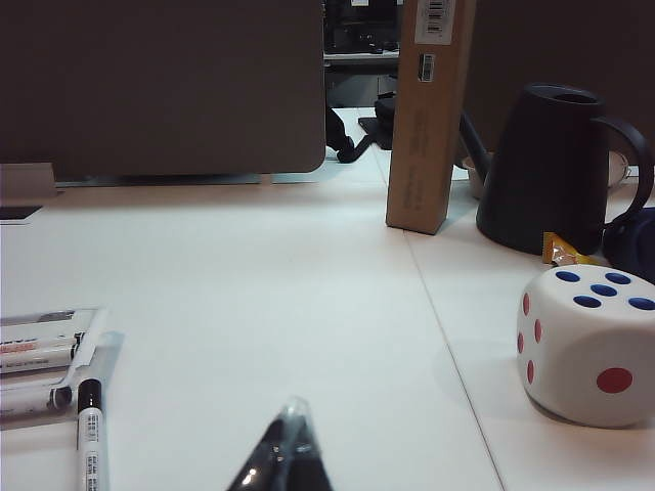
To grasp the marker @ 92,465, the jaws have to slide left.
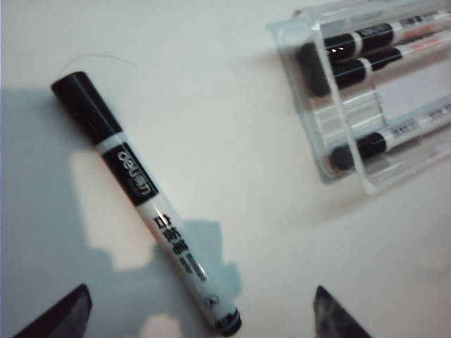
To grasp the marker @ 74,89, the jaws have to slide left.
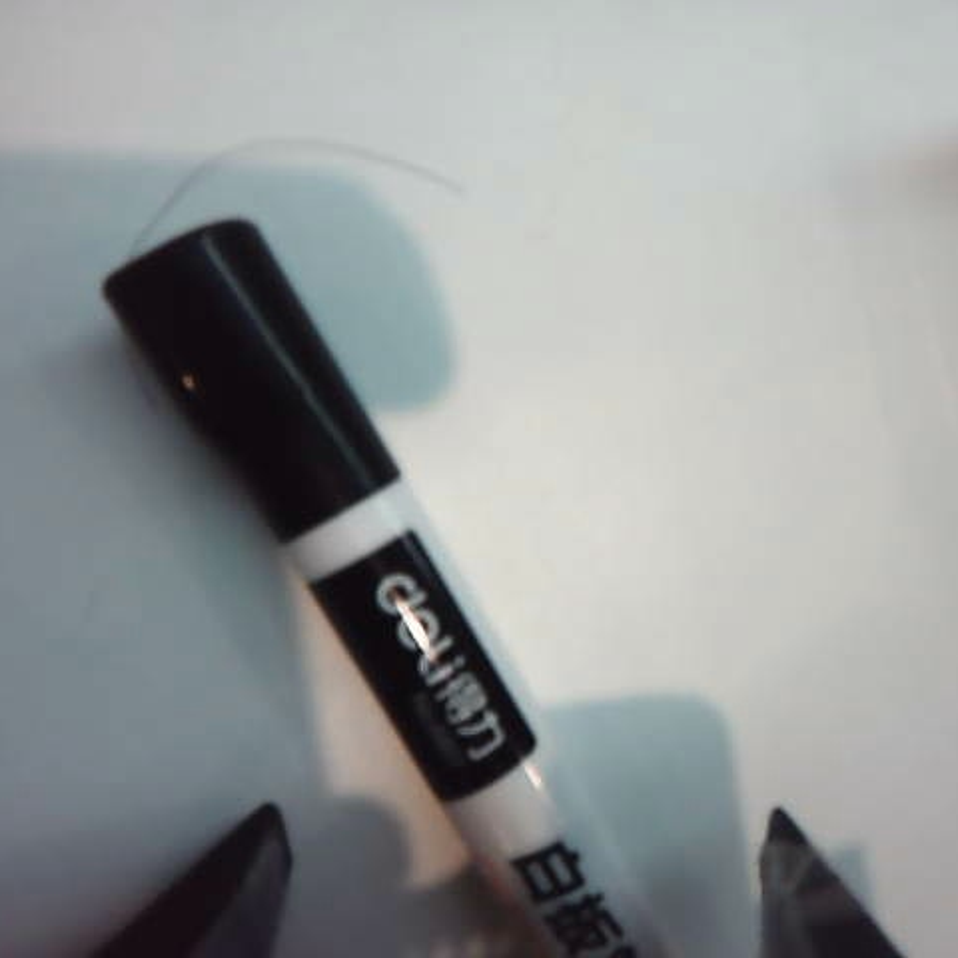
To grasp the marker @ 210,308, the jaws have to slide left.
